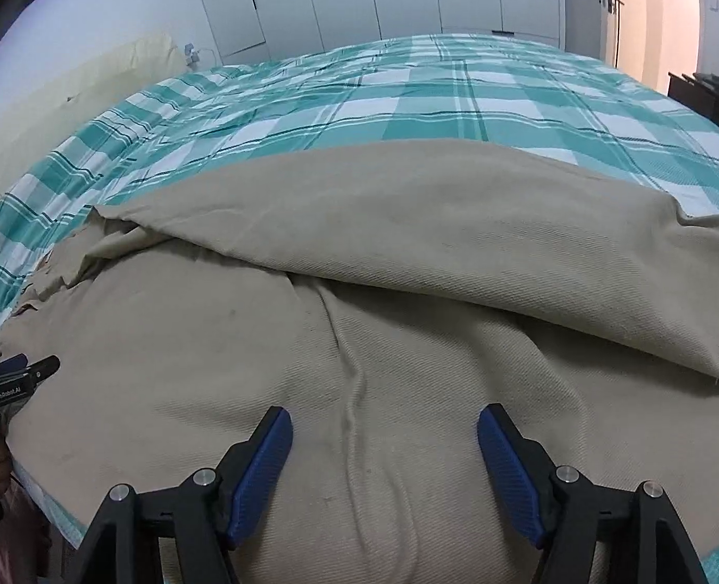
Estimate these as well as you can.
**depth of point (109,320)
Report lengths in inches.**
7.5

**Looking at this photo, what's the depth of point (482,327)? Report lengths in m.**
0.121

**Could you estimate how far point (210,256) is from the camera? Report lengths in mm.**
207

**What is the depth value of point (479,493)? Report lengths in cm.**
8.6

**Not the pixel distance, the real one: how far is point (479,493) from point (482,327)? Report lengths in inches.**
2.5

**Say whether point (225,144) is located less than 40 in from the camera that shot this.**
yes

